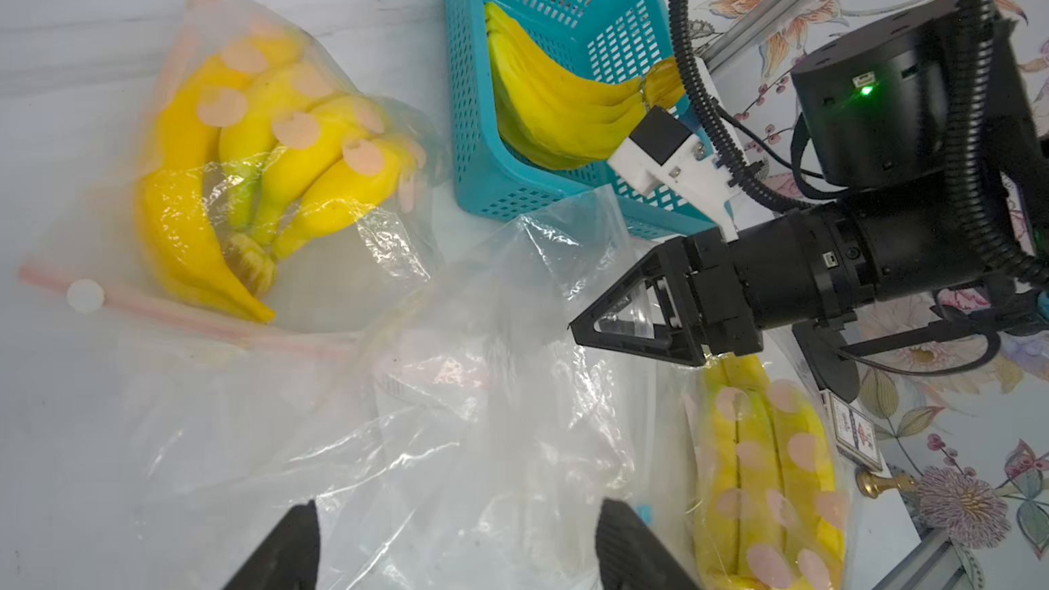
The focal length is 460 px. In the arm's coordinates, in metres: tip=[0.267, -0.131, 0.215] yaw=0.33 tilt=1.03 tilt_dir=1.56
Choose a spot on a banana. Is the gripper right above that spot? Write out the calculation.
Banana: at (310, 134)
Going straight down, the gripper lands at: (288, 524)
Error right in the picture: about -0.031 m (as if seen from straight overhead; perspective puts the point's pixel right of the landing spot)
Error up in the picture: about 0.178 m
Picture right, in the arm's axes = (cos(yaw), sin(yaw)) = (cos(0.33), sin(0.33)) = (0.946, 0.324)
Picture up, in the arm's axes = (-sin(yaw), cos(yaw)) = (-0.324, 0.946)
Move = error right * picture right + error up * picture up = -0.031 * (0.946, 0.324) + 0.178 * (-0.324, 0.946) = (-0.087, 0.158) m
New position = tip + move = (0.267, -0.131) + (-0.087, 0.158) = (0.180, 0.027) m
Distance to move = sqrt((-0.087)^2 + 0.158^2) = 0.180 m
Lined up (within 0.02 m)? 0.180 >= 0.02, so no
